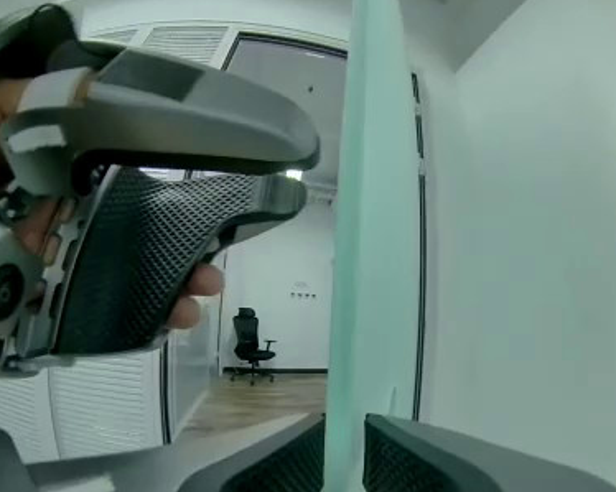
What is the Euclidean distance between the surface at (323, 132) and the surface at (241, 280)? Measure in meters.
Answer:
A straight line from the surface at (323, 132) to the surface at (241, 280) would be 2.38 m long.
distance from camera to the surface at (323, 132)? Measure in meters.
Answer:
The surface at (323, 132) has a depth from the camera of 3.02 m.
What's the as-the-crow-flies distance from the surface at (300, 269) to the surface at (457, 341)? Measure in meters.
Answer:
Going straight from the surface at (300, 269) to the surface at (457, 341) covers 3.38 m.
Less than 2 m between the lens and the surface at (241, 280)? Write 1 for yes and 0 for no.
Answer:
0
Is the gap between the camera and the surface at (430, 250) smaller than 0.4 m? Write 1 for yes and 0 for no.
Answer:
0
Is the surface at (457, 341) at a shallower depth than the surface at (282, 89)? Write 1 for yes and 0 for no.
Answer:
1
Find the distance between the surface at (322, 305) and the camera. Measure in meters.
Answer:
The surface at (322, 305) lies at roughly 3.95 m from the camera.
